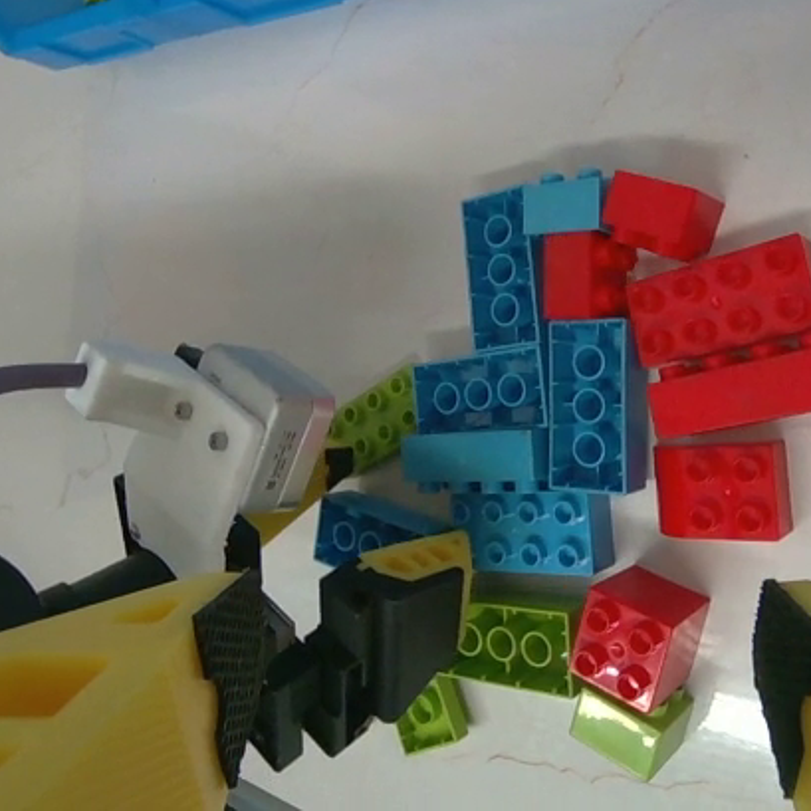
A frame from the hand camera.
What would it take, sideways and vertically, for the arm to point at the green brick at pixel x=633, y=740 in centimetres?
4.3 centimetres to the right and 16.9 centimetres down
Which way should the end effector shift to line up with the red lego at pixel x=637, y=637, left or right?
Right
Vertical offset of the red lego at pixel x=637, y=637 w.r.t. gripper axis, gripper frame. (Unit: centimetres)
13.3 centimetres down
Looking at the gripper, is the light blue lego at pixel x=597, y=375 off to its left or its right?
Right
Estimate the camera's range to the green brick at pixel x=633, y=740. (Unit: centimetres)
26.3 centimetres
